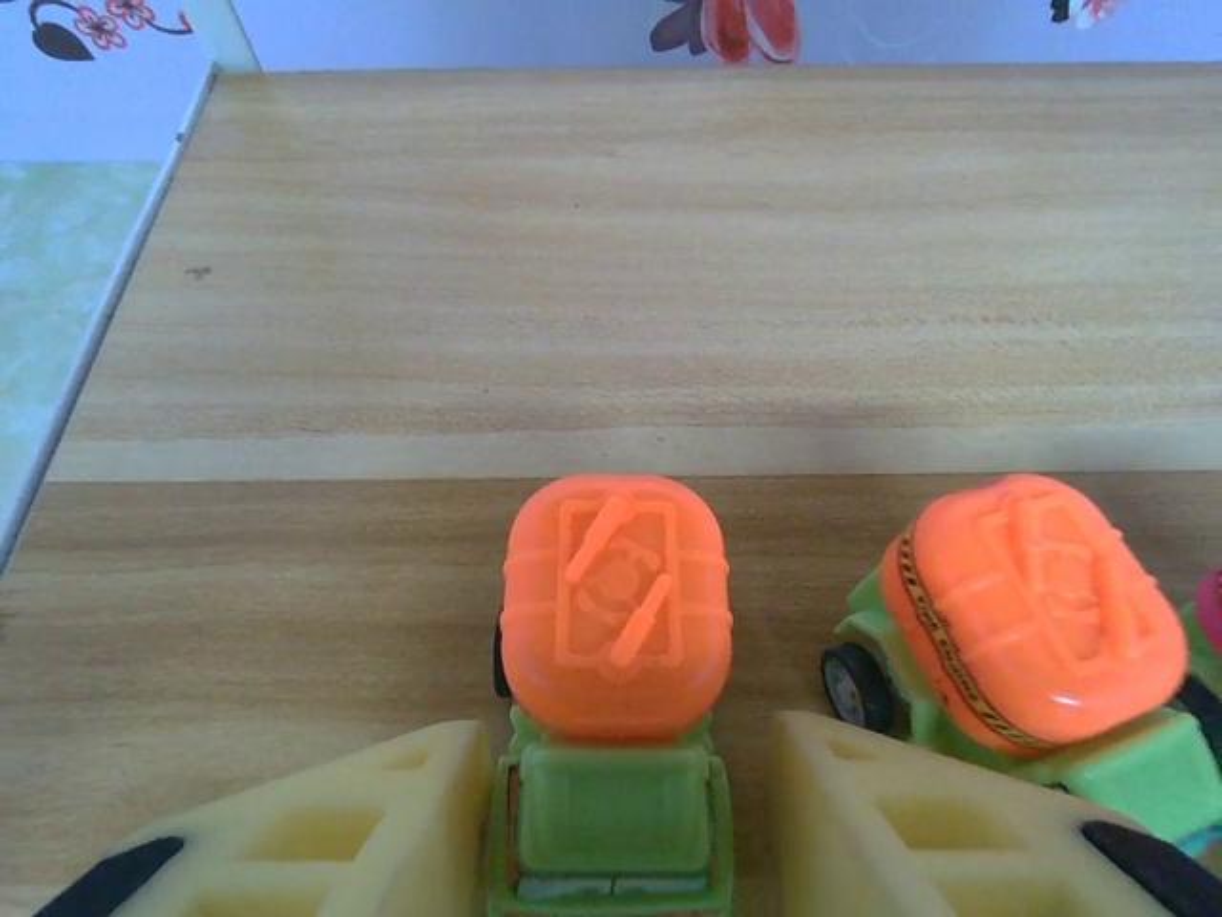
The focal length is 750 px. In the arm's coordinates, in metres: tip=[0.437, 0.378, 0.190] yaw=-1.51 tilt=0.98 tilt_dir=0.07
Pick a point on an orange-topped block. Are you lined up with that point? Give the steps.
Orange-topped block: pixel (617, 572)
Spot straight below the gripper: (630, 751)
Gap right in the image ≈ 0.000 m
Gap up in the image ≈ 0.015 m
Image right, in the arm's axes = (cos(yaw), sin(yaw)) = (cos(-1.51), sin(-1.51)) = (0.061, -0.998)
Image up, in the arm's axes = (-sin(yaw), cos(yaw)) = (0.998, 0.061)
Move = gap right × image right + gap up × image up = 0.000 × (0.061, -0.998) + 0.015 × (0.998, 0.061) = (0.015, 0.001) m
Target = tip + move = (0.437, 0.378) + (0.015, 0.001) = (0.452, 0.379) m
Length of the move = √(0.015² + 0.001²) = 0.015 m
Lined up (within 0.02 m)? 0.015 < 0.02, so yes
